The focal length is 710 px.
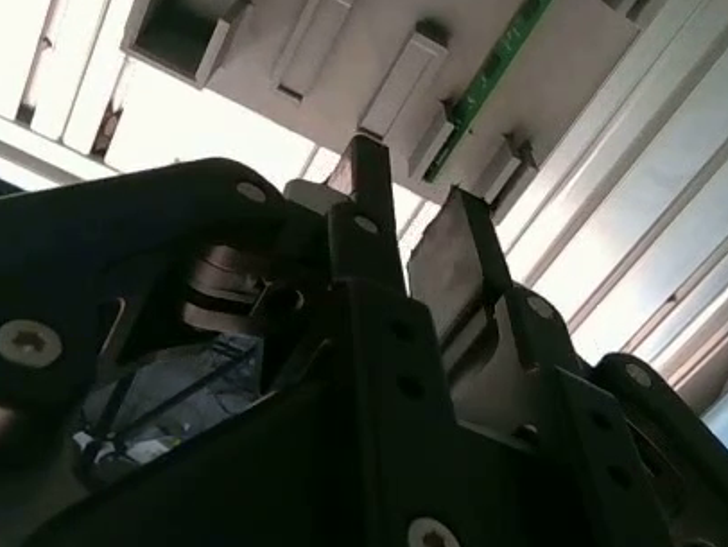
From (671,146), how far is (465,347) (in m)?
0.271

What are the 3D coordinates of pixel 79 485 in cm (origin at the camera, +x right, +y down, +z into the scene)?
(-2.9, 2.1, 7.2)

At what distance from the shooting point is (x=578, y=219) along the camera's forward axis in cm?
37.8

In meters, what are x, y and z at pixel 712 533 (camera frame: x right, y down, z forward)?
(0.050, 0.037, 0.102)

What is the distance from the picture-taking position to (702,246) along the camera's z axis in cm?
38.3

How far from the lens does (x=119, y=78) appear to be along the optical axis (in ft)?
1.144

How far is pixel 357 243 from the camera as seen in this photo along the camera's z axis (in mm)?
115

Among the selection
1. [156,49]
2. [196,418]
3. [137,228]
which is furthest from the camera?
[196,418]

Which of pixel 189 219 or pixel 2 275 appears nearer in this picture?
pixel 2 275

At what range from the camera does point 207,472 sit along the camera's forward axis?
0.072 meters

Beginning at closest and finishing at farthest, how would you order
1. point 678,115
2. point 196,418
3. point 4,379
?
point 4,379 < point 678,115 < point 196,418

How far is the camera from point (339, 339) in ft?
0.304

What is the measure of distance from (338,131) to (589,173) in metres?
0.130

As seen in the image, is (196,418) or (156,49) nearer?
(156,49)

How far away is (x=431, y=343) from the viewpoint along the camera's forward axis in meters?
0.094

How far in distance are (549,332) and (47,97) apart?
0.317 meters

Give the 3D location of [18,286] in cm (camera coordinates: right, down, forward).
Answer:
(-3.8, 0.1, 7.8)

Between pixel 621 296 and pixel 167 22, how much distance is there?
281 mm

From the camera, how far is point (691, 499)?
0.344 feet

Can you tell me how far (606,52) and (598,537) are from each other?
0.956ft

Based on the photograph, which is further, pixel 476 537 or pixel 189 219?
pixel 189 219

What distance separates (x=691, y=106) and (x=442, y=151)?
125mm

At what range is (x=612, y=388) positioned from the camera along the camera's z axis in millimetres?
120
